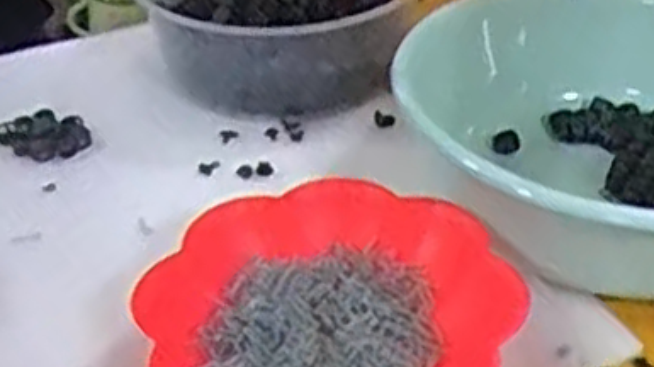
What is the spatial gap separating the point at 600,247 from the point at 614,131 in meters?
0.16

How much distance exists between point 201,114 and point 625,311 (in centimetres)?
32.6

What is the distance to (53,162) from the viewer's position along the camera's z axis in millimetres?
786

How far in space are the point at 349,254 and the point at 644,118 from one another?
262mm

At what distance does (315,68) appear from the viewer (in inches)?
31.49

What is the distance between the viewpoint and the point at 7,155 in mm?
809

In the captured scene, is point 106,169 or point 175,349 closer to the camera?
point 175,349

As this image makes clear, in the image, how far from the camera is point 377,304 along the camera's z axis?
61.9 centimetres

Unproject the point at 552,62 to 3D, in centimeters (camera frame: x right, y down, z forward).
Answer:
(15.5, -8.3, 74.1)

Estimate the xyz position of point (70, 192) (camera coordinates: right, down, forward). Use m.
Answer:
(-0.177, 0.006, 0.767)

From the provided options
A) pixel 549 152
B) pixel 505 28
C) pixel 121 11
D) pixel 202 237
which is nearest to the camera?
pixel 202 237

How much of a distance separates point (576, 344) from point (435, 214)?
107 mm

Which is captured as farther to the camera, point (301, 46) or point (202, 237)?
point (301, 46)

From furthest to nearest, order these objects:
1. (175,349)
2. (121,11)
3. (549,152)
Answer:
1. (121,11)
2. (549,152)
3. (175,349)

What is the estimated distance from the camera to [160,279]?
0.61m

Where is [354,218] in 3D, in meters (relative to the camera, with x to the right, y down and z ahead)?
(0.016, 0.021, 0.660)

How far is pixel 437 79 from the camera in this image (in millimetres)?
685

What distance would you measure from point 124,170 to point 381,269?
20.6 centimetres

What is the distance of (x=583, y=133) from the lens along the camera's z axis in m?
0.77

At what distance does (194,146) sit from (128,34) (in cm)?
21.2

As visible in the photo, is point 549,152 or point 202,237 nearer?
point 202,237

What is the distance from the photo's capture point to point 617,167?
28.76 inches

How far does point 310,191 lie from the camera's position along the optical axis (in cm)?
67.5
